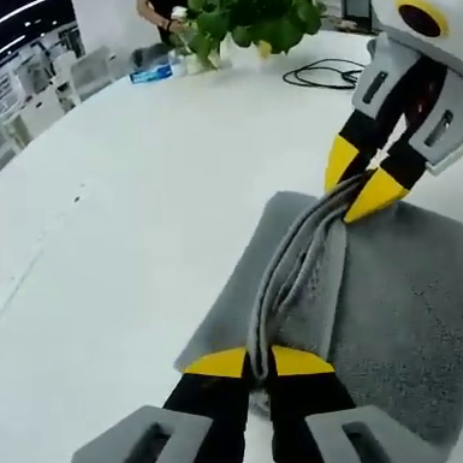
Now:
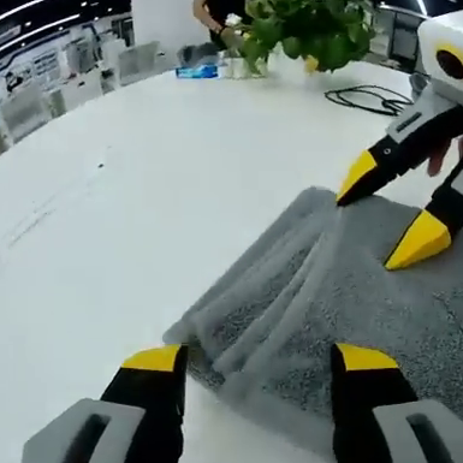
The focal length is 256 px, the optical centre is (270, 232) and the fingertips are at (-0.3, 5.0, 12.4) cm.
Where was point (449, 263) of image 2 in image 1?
[426, 255]
